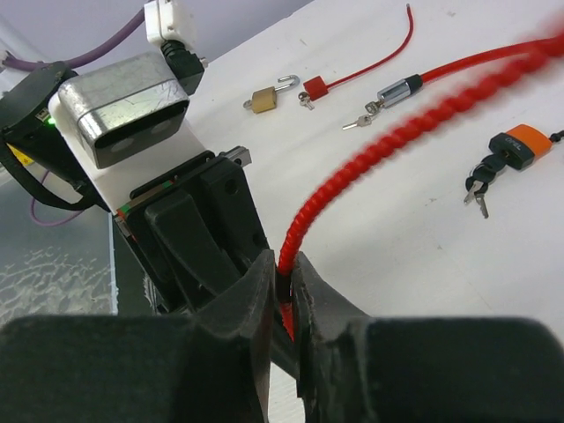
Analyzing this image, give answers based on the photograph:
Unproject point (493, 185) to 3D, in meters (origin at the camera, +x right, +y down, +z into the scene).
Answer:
(0.231, -0.033, 0.378)

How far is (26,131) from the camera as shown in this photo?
178 millimetres

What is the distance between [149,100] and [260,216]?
0.35 m

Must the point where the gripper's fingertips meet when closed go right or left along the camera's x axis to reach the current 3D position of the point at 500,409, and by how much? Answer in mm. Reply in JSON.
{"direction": "right", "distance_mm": 19}

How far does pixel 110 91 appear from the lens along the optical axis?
0.12 m

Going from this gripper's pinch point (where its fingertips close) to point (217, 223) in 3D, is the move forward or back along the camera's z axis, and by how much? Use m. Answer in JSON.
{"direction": "forward", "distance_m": 0.030}

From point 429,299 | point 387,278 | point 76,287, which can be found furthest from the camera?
point 76,287

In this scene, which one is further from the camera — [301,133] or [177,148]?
[301,133]

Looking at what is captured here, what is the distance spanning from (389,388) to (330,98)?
0.56m

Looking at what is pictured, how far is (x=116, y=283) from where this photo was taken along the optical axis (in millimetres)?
496

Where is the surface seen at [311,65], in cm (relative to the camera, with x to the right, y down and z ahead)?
(4.7, -26.7, 61.2)

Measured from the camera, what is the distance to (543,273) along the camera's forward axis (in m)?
0.32

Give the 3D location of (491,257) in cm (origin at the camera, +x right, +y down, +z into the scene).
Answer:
(20.5, 4.2, 34.0)

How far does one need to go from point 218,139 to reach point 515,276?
18.44 inches

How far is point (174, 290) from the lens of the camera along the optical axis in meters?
0.20

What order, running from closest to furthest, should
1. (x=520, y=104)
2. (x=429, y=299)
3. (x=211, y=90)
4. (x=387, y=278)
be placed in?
(x=429, y=299), (x=387, y=278), (x=520, y=104), (x=211, y=90)

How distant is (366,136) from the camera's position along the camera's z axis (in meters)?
0.48

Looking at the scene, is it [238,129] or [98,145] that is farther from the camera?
[238,129]

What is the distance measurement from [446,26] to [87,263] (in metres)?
0.68

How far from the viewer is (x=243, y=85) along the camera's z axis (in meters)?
0.65

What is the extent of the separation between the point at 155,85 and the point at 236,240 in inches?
3.23

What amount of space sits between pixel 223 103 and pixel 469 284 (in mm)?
512

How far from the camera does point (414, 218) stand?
0.39m

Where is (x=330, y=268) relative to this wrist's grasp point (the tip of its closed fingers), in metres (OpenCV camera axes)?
(0.052, 0.042, 0.247)

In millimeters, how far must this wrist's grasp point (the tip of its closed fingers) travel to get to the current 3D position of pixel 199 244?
44

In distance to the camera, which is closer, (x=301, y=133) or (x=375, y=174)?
(x=375, y=174)

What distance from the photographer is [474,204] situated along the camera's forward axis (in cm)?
37.4
